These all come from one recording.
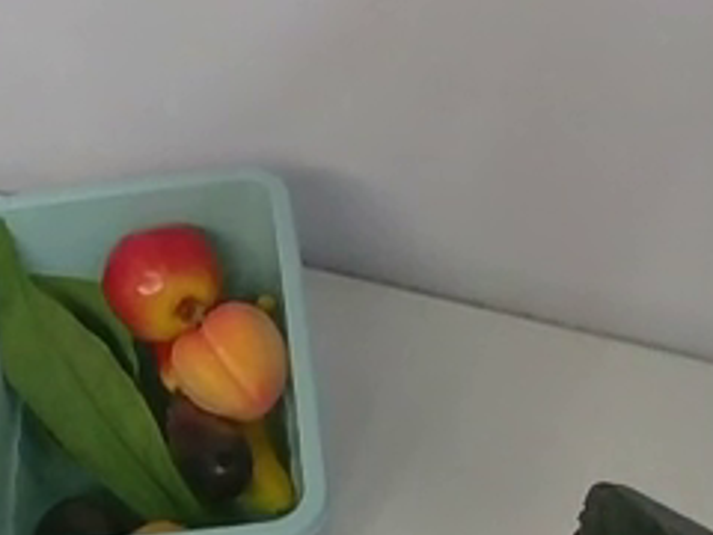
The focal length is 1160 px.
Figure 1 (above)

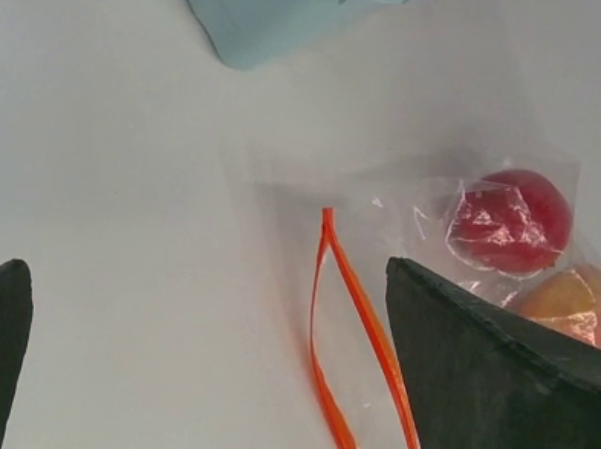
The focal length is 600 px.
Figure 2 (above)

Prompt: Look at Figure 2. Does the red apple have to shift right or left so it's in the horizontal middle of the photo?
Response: left

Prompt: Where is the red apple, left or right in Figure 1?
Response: left

